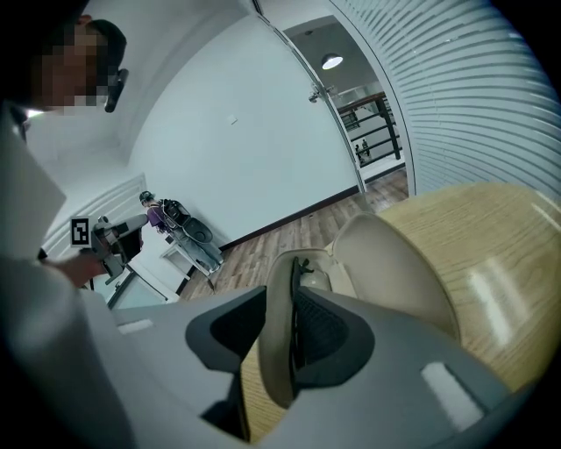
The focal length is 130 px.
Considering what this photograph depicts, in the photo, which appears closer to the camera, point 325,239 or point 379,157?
point 325,239

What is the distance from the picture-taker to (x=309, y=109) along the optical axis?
3.373 ft

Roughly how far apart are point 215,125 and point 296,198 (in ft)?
4.170

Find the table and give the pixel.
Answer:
(491, 253)

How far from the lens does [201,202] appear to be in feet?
5.783

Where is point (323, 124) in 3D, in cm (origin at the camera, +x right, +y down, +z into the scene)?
(41.4, -96.1, 109.5)

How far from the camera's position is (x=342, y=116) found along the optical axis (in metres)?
1.180

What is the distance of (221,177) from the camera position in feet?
5.002

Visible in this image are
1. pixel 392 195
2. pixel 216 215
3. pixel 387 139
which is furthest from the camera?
pixel 216 215

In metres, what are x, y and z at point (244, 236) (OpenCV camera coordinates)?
(-0.584, 0.210, 2.010)

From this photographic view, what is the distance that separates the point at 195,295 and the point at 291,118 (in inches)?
103.08

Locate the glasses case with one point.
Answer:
[386, 264]

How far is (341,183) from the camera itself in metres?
1.407

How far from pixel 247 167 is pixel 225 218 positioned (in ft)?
2.799

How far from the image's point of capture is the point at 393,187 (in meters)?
1.148

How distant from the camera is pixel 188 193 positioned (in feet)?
5.583

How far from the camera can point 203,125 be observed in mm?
1187

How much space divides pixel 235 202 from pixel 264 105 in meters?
1.180
